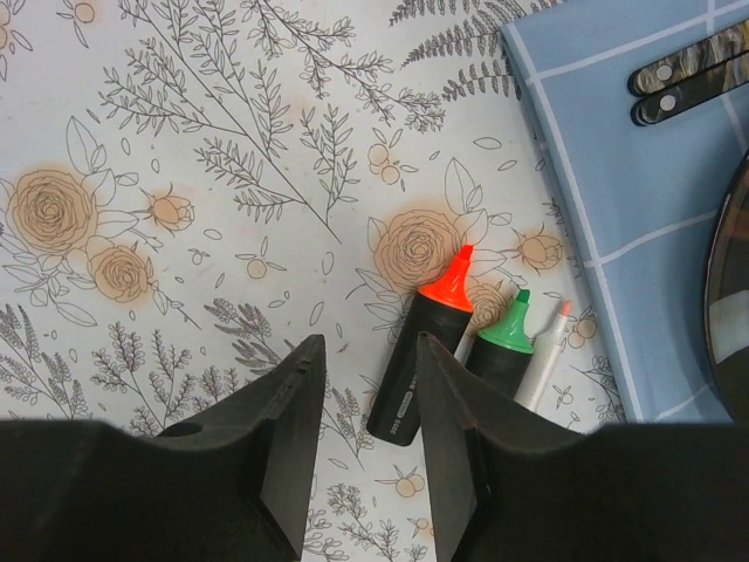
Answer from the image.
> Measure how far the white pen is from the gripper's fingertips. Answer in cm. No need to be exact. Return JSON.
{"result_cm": 11}
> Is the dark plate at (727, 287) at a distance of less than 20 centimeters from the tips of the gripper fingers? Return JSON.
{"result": true}
